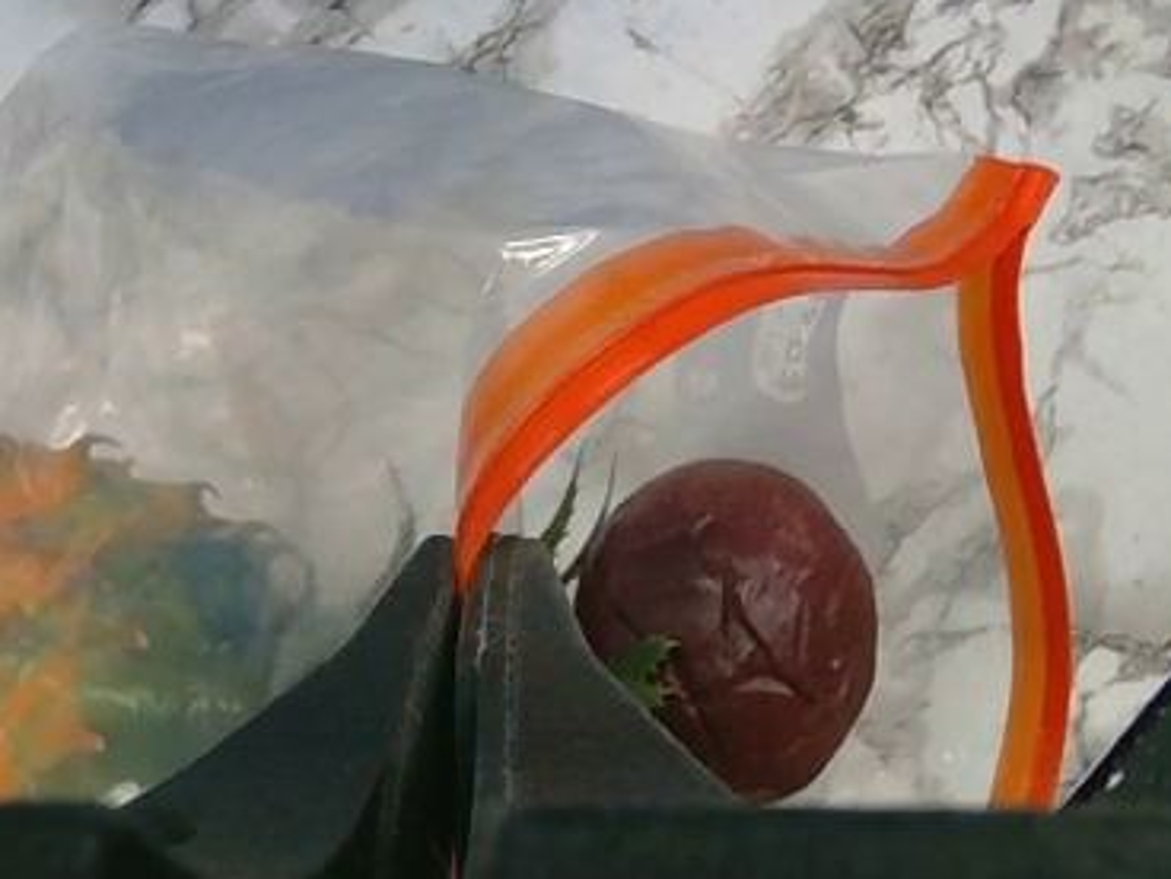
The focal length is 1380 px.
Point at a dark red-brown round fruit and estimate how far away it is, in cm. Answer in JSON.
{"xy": [730, 574], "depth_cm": 23.6}
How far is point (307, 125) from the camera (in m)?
0.392
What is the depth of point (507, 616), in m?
0.116
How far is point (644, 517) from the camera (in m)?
0.245
